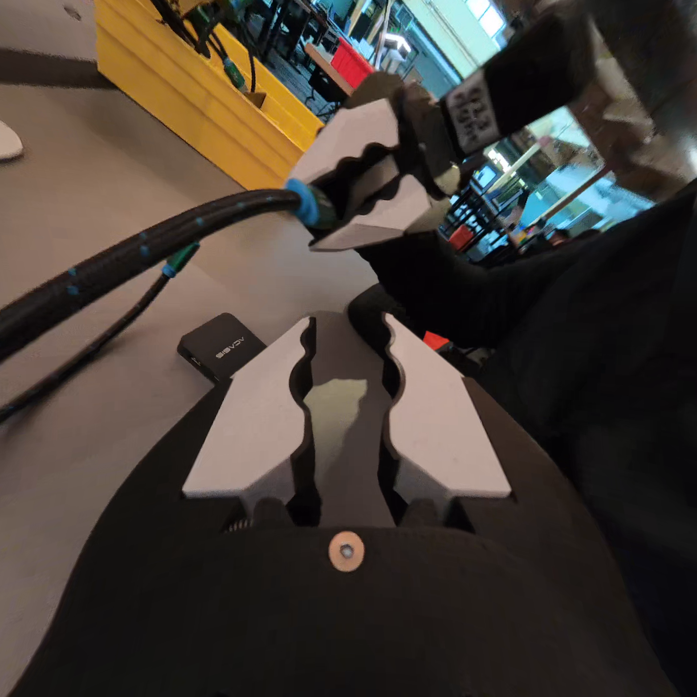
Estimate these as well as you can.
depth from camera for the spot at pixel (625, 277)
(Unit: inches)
about 10.9 inches
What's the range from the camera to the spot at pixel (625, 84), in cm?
about 409.6 centimeters
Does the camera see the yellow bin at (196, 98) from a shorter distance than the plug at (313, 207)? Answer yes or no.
no
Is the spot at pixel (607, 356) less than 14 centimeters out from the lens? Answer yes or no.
no
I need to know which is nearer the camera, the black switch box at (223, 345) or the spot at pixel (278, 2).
the black switch box at (223, 345)
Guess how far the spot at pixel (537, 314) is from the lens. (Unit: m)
about 0.332 meters
